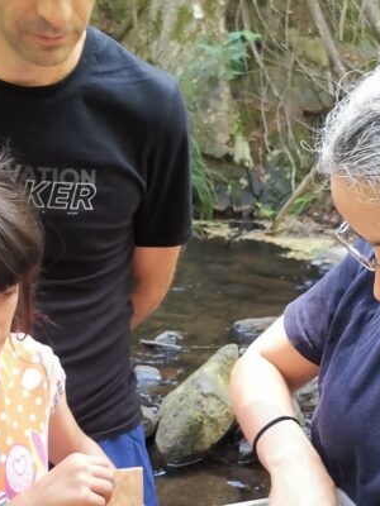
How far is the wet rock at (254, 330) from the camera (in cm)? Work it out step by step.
Edge pixels: (235, 341), (276, 316)
True size ≈ 20.2 cm
Size in pixels = sqrt((276 - 235)^2 + (341 - 316)^2) = 48 px
Focal length ≈ 940 px
Distance = focal length * true size / size in pixels = 940 * 20.2 / 48 = 395.6 cm
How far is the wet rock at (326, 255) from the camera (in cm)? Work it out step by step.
Edge pixels: (310, 263), (346, 251)
True size ≈ 19.8 cm
Size in pixels = sqrt((346 - 310)^2 + (263 - 251)^2) = 38 px
Distance = focal length * true size / size in pixels = 940 * 19.8 / 38 = 489.8 cm
